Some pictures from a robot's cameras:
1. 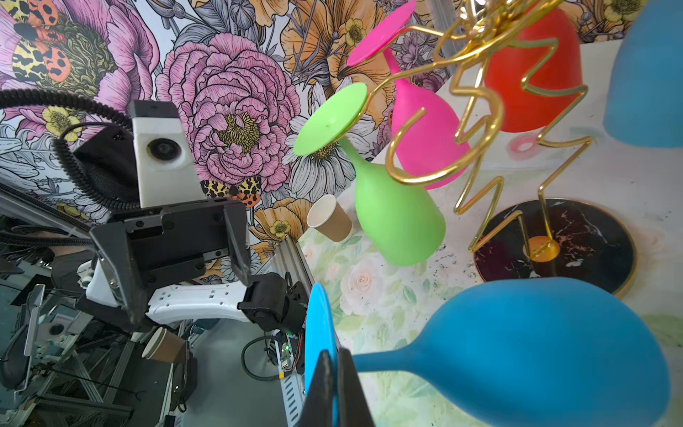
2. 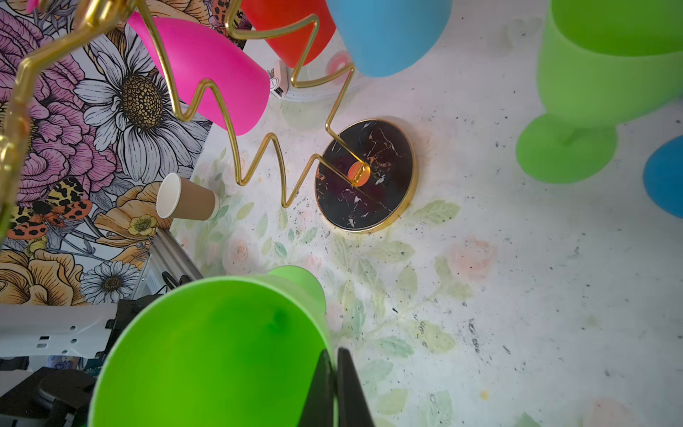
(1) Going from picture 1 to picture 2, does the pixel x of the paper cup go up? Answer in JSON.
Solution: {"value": "no"}
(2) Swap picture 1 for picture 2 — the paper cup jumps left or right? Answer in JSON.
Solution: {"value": "left"}
